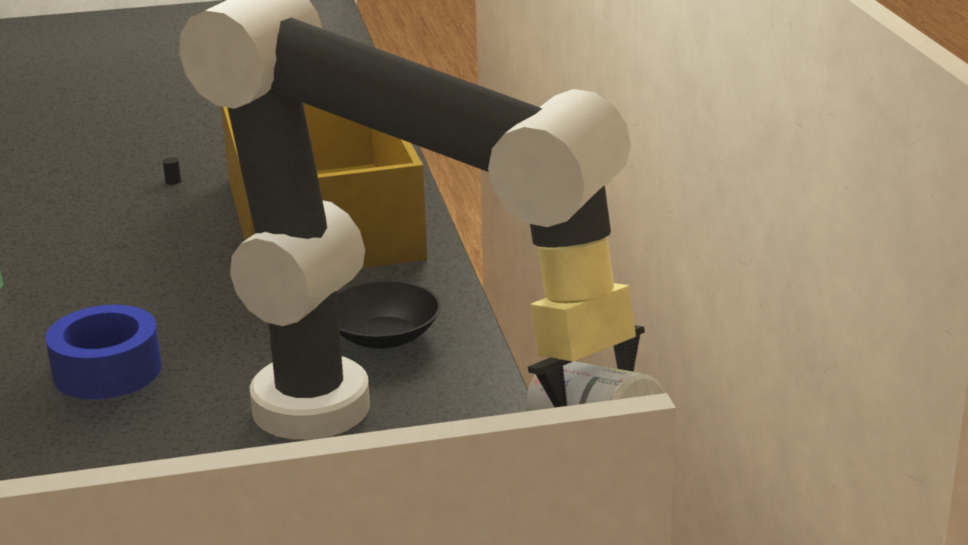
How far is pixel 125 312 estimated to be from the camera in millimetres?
1626

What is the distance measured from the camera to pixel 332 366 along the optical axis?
1.491 meters

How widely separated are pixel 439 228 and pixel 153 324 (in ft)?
1.398

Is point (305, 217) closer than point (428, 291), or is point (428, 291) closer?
point (305, 217)

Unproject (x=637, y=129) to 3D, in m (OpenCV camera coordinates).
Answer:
(0.187, -0.175, 1.909)

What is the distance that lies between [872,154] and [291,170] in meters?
0.504

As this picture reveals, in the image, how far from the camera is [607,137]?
4.259ft

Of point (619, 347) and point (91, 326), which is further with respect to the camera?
point (91, 326)

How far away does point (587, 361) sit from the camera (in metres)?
2.314

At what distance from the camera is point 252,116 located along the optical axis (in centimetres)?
137.2

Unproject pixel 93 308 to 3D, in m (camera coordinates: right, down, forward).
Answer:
(-0.409, 0.038, 1.636)

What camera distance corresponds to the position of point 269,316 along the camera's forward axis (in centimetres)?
144.3

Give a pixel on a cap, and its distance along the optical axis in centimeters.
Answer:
[172,170], 202.8 centimeters

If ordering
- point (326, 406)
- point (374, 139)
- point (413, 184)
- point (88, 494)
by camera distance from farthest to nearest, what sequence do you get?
point (374, 139), point (413, 184), point (326, 406), point (88, 494)

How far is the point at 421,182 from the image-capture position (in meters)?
1.780

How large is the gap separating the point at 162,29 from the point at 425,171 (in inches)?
30.34

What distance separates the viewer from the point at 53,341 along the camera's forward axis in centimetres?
157.6

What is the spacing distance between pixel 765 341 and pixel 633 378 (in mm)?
274
